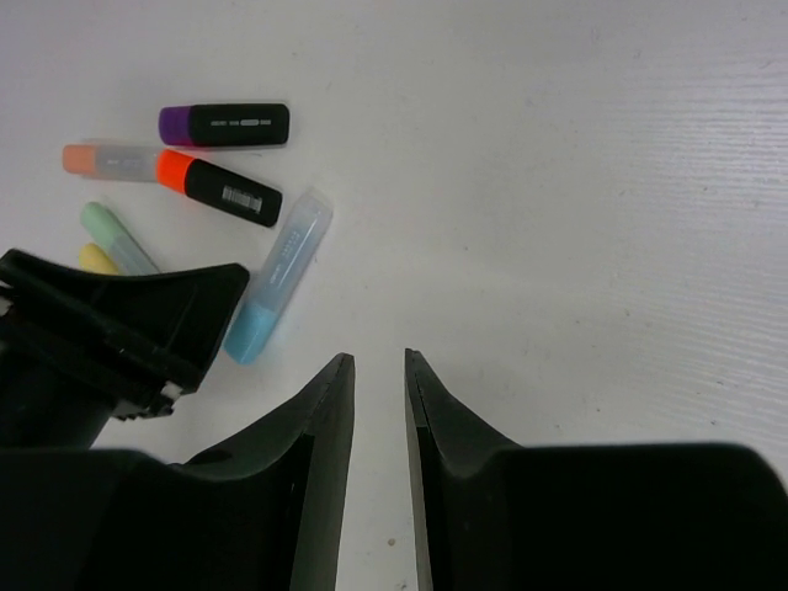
Input: If the light blue highlighter located at (308,222) tows the yellow highlighter located at (94,261) behind it, which way is the pair heading in the image, left or right?
Output: right
Input: The light blue highlighter located at (308,222) is not as close as the yellow highlighter located at (94,261) to which side edge of the photo, left or right?
Output: left
